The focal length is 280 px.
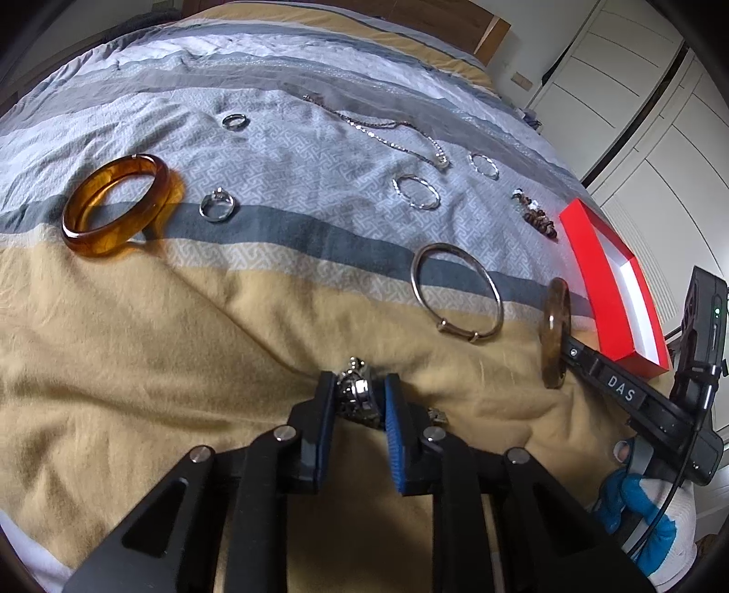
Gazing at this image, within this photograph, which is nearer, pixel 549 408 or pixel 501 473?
pixel 501 473

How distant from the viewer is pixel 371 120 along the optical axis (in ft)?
0.78

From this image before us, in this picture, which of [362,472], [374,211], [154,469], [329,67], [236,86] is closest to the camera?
[154,469]

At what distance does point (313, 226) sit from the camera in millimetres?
140

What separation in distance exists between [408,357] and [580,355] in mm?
123

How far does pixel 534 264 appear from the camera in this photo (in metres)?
0.20

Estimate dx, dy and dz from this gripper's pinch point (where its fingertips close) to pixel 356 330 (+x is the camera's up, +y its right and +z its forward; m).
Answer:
(0.025, -0.002, -0.012)

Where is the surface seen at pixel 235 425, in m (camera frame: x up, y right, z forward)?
(-0.039, -0.041, 0.080)

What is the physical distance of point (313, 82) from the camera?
24.8cm

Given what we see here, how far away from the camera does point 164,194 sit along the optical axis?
0.378 feet

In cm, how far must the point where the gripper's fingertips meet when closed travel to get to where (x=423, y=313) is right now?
4.7

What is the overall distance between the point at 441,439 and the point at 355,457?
0.116 ft

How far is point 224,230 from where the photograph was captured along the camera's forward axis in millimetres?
121

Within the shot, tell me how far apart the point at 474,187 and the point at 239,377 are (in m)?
0.24

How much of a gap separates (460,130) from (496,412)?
362 millimetres

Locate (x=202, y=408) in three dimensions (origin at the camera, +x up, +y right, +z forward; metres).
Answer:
(-0.034, -0.053, 0.079)

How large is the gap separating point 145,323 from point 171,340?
1.5cm

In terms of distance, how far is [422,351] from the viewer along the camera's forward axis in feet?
0.41

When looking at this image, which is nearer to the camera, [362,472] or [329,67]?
[362,472]

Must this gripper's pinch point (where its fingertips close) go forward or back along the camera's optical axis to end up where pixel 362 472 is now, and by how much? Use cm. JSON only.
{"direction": "back", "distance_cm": 4.1}

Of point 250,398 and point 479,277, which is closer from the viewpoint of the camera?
point 250,398

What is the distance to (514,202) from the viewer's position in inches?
9.77

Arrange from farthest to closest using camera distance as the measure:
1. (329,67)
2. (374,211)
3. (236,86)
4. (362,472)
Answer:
(329,67) → (236,86) → (374,211) → (362,472)

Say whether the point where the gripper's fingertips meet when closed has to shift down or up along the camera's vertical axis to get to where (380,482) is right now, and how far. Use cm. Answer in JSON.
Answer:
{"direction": "down", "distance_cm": 3.0}

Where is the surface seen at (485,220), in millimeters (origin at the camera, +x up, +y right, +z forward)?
(70, 101, 203)

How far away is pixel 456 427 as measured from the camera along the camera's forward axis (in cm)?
11.4

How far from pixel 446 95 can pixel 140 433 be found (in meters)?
0.68
